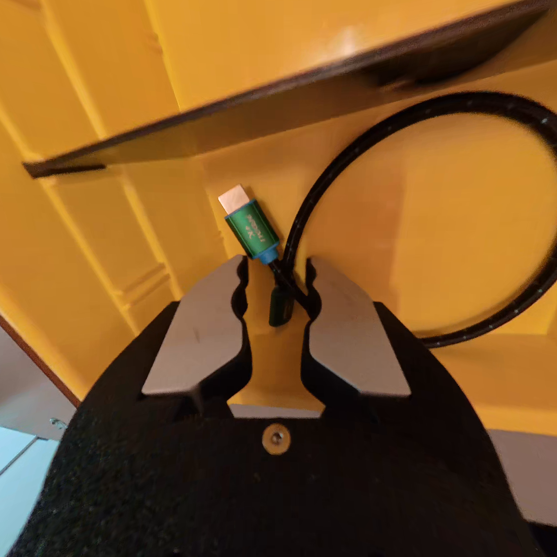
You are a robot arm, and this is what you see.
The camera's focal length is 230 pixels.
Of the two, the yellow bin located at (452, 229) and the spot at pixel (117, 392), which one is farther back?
yellow bin located at (452, 229)
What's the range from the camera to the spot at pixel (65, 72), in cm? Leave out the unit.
7
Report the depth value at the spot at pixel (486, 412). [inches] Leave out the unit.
4
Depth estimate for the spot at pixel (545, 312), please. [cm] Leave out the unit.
13
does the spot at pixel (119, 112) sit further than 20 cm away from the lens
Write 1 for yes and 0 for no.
0
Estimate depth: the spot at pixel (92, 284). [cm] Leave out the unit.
8
